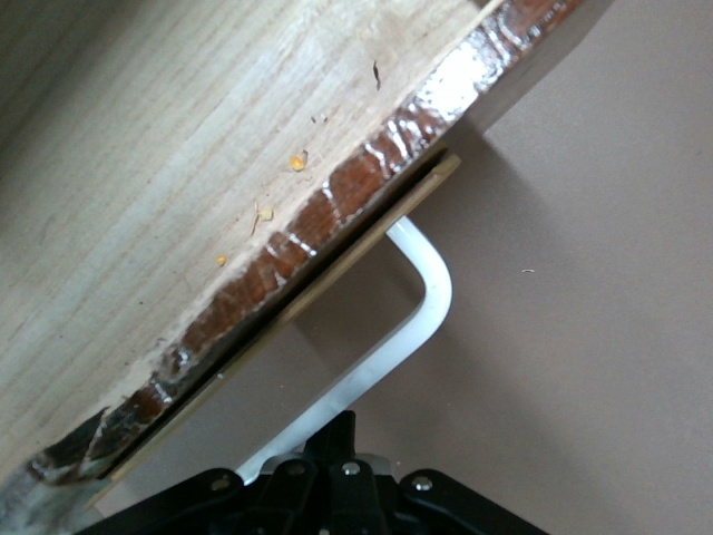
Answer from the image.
What distance separates the point at (240, 346) from the camera?
A. 11.6 cm
B. 6.6 cm
C. 3.8 cm
A
What distance separates the point at (655, 73) from the camera?
A. 23.3 cm
B. 59.2 cm
C. 37.2 cm
A
What distance separates the point at (259, 343) from the camera?
A. 12.9 cm
B. 9.1 cm
A
What distance separates the point at (259, 88) from the camera?
A. 12.4 cm
B. 27.8 cm
C. 18.6 cm
C
What distance separates the point at (662, 340) from the camera?
A. 24.4 cm
B. 11.4 cm
A
What distance separates the point at (488, 326) from the camera?
A. 12.5 cm
B. 26.4 cm
C. 55.4 cm
D. 116.4 cm
B
